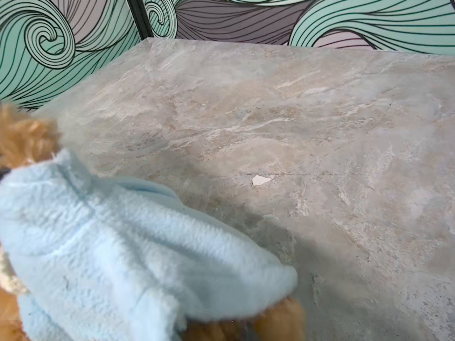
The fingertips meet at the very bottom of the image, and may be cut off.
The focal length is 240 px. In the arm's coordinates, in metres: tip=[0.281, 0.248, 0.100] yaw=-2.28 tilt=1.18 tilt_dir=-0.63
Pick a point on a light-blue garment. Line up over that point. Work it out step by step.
Light-blue garment: at (124, 262)
Spot straight below the gripper: (204, 336)
Offset right in the picture: about -0.019 m
Offset up in the picture: about 0.013 m
Picture right, in the arm's axes = (cos(yaw), sin(yaw)) = (cos(-2.28), sin(-2.28)) = (-0.651, -0.759)
Picture up, in the arm's axes = (-sin(yaw), cos(yaw)) = (0.759, -0.651)
Move = offset right * picture right + offset up * picture up = -0.019 * (-0.651, -0.759) + 0.013 * (0.759, -0.651) = (0.022, 0.006) m
Goal = tip + move = (0.281, 0.248) + (0.022, 0.006) = (0.303, 0.254) m
Length of the move = sqrt(0.022^2 + 0.006^2) = 0.023 m
Lined up already (within 0.02 m)? 0.023 >= 0.02, so no
